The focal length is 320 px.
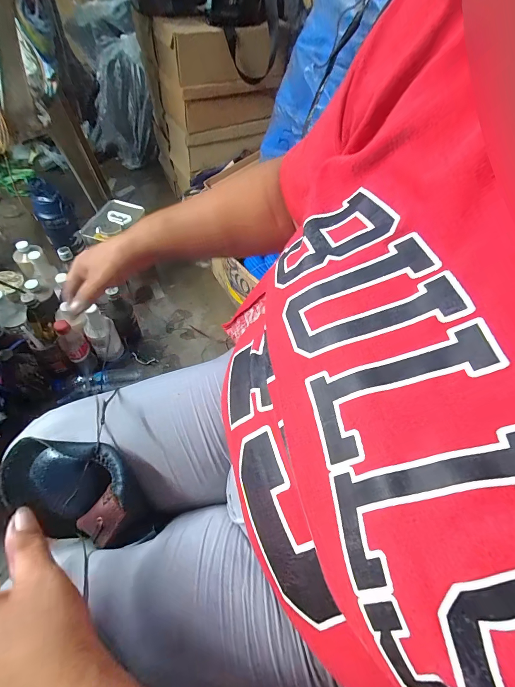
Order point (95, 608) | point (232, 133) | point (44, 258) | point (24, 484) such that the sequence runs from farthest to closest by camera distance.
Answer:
point (232, 133) > point (44, 258) > point (24, 484) > point (95, 608)

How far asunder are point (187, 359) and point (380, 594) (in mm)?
778

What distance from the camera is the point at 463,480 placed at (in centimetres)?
12.2

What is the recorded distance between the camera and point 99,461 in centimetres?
28.4

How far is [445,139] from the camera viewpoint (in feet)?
0.511

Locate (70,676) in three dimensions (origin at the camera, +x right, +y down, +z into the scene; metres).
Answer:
(-0.093, 0.166, 0.152)

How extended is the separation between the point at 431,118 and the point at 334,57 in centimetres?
50.5

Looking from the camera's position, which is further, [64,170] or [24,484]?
[64,170]

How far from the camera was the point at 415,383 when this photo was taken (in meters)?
0.147

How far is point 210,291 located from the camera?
3.182 ft

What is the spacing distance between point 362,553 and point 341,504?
0.062 ft

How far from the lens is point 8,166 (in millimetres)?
1138

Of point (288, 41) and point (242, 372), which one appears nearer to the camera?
point (242, 372)

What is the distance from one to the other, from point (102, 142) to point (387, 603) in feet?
5.236

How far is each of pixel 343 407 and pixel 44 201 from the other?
895 millimetres

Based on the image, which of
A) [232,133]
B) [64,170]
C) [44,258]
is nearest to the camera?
[44,258]

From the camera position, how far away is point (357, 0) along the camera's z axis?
0.494 m

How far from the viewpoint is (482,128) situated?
14.5cm

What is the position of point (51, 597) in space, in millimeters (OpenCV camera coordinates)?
(-116, 143, 172)

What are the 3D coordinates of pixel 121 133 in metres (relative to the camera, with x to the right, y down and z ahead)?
(-0.538, -0.819, 1.244)

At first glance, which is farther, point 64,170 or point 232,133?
point 64,170

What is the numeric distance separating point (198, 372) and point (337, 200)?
0.238m

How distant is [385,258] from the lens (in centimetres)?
17.2
